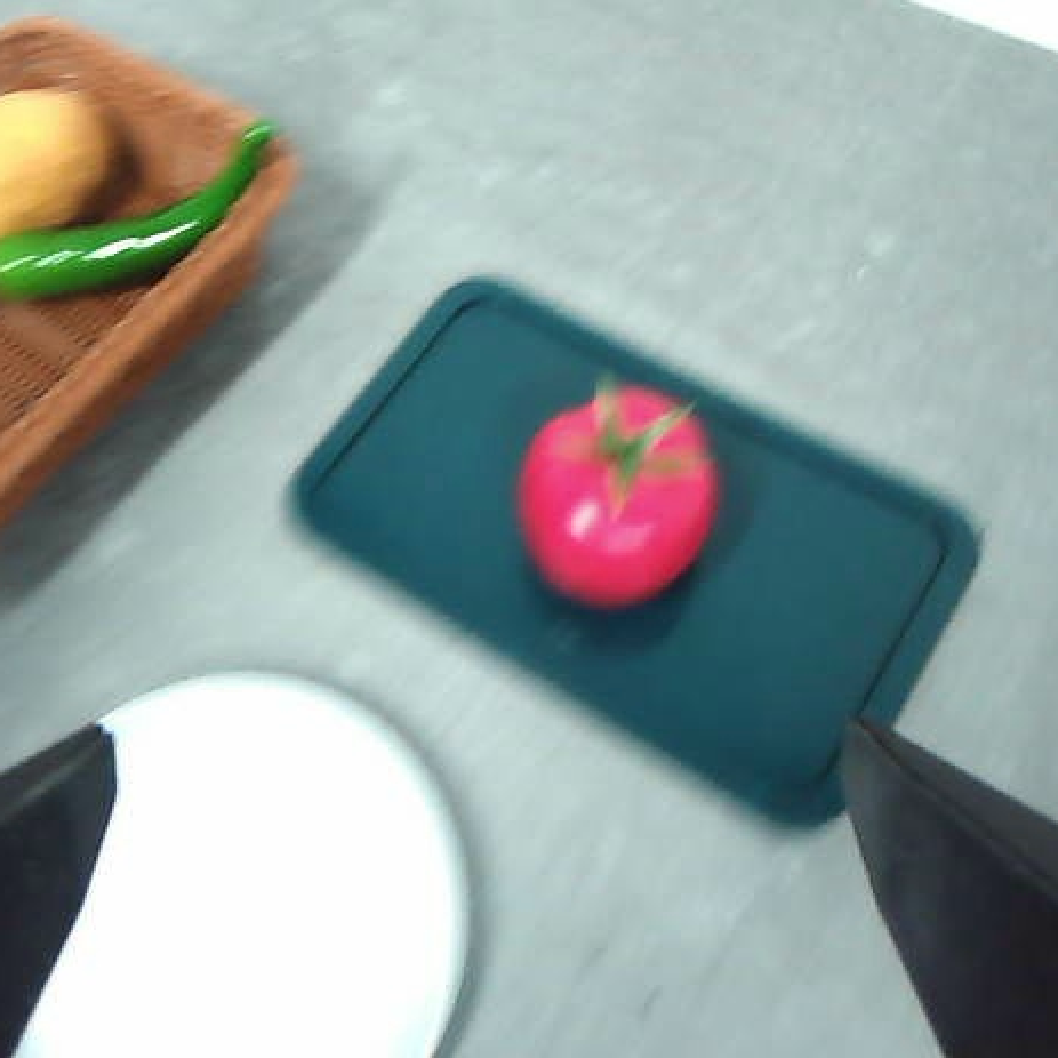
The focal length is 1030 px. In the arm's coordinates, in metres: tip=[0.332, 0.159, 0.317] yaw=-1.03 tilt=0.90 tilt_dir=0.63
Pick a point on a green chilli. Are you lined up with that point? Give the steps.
Green chilli: pixel (115, 241)
Spot straight below the gripper: (563, 994)
Gap right in the image ≈ -0.195 m
Gap up in the image ≈ 0.314 m
Image right, in the arm's axes = (cos(yaw), sin(yaw)) = (cos(-1.03), sin(-1.03)) = (0.515, -0.857)
Image up, in the arm's axes = (-sin(yaw), cos(yaw)) = (0.857, 0.515)
Move = gap right * image right + gap up * image up = -0.195 * (0.515, -0.857) + 0.314 * (0.857, 0.515) = (0.169, 0.329) m
Goal = tip + move = (0.332, 0.159) + (0.169, 0.329) = (0.501, 0.488) m
Distance to move = sqrt(0.169^2 + 0.329^2) = 0.370 m
Lined up (within 0.02 m)? 0.370 >= 0.02, so no
